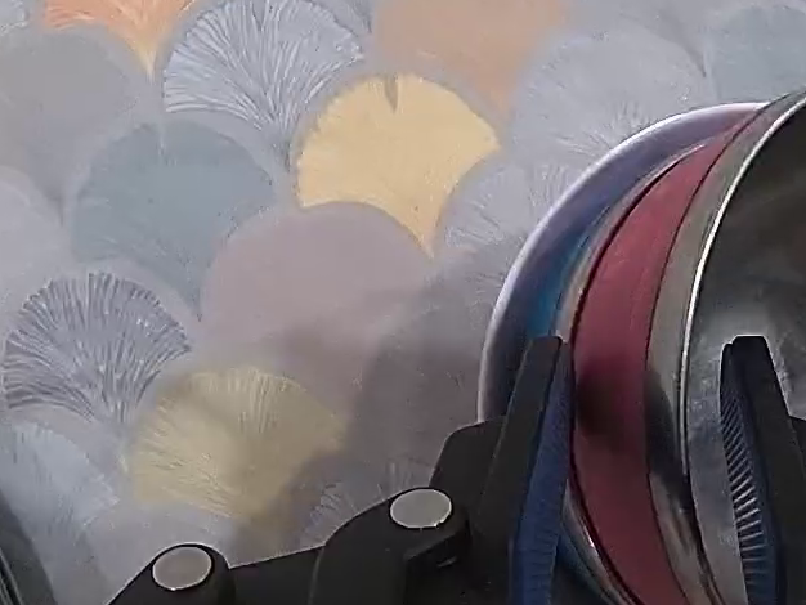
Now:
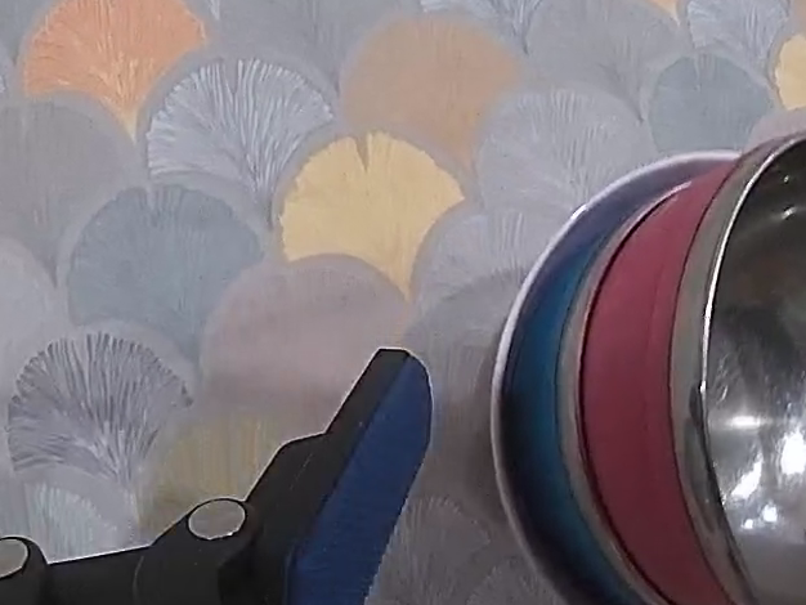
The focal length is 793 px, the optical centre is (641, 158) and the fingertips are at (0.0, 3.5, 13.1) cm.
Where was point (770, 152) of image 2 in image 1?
[802, 96]
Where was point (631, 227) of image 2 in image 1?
[653, 178]
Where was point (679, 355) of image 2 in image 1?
[661, 327]
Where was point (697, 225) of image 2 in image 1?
[705, 175]
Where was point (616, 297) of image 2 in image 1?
[618, 256]
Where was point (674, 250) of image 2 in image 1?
[677, 202]
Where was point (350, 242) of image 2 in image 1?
[370, 189]
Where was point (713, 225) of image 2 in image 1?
[723, 176]
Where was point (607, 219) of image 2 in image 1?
[632, 170]
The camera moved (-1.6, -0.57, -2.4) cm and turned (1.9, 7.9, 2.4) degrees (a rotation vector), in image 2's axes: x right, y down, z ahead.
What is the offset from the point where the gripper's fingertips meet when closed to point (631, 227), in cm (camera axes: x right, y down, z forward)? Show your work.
In image 1: (653, 178)
Lens distortion: small
Corrected for the turn = (653, 178) rotated by (-1.9, -7.9, -2.4) degrees = (545, 206)
Shift in x = 545 − 631 = -86 px
Pixels from centre = 545 − 641 = -96 px
Depth = (focal length × move right − pixels from centre × move ahead) ÷ shift = (793 × (-1.6) − (-96) × (-2.4)) ÷ (-86) = (-1268.8 − 230.4) ÷ (-86) = -1499.2 ÷ (-86) = 17.4 cm
Right of the camera = (x − centre x) × depth ÷ focal length = (631 − 641) × 17.4 ÷ 793 = -0.2 cm
Down from the camera = (y − centre y) × depth ÷ focal length = (227 − 158) × 17.4 ÷ 793 = 1.5 cm
Offset = (right, down, depth) − fingertips = (-0.2, 1.5, 17.4) − (0.0, 3.5, 13.1) = (-0.2, -2.0, 4.3) cm
Between the fingers? no
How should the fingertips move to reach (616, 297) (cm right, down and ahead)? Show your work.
In image 1: (618, 256)
Lens distortion: small
Corrected for the turn = (618, 256) rotated by (-1.9, -7.9, -2.4) degrees = (512, 288)
Shift in x = 512 − 616 = -104 px
Pixels from centre = 512 − 641 = -129 px
Depth = (focal length × move right − pixels from centre × move ahead) ÷ shift = (793 × (-1.6) − (-129) × (-2.4)) ÷ (-104) = (-1268.8 − 309.6) ÷ (-104) = -1578.4 ÷ (-104) = 15.2 cm
Right of the camera = (x − centre x) × depth ÷ focal length = (616 − 641) × 15.2 ÷ 793 = -0.5 cm
Down from the camera = (y − centre y) × depth ÷ focal length = (297 − 158) × 15.2 ÷ 793 = 2.7 cm
Offset = (right, down, depth) − fingertips = (-0.5, 2.7, 15.2) − (0.0, 3.5, 13.1) = (-0.5, -0.8, 2.1) cm
Between the fingers? no
